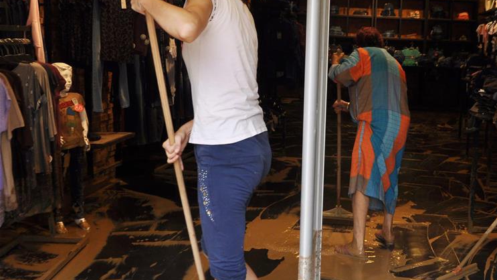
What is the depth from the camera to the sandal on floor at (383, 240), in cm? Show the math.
Edge pixels: (374, 236), (394, 248)
Actual size parallel to the image plane: about 16.4 cm
Size in pixels = sqrt((394 - 374)^2 + (248 - 236)^2) = 23 px
Focal length: about 660 px
Distance = focal length * actual size / size in pixels = 660 * 16.4 / 23 = 470.6 cm
